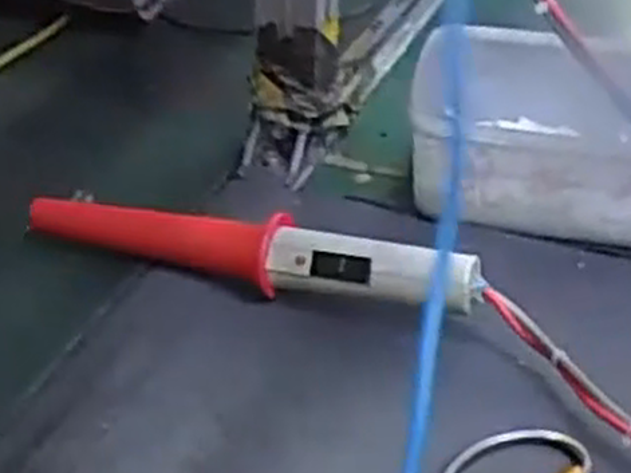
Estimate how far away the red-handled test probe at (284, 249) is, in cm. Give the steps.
Opposite edges: (33, 229), (481, 263)
Physical span: about 23.4 cm
Span in pixels = sqrt((481 - 33)^2 + (263 - 229)^2) = 449 px
Focal length: about 1070 px
Distance = focal length * physical span / span in pixels = 1070 * 23.4 / 449 = 55.8 cm
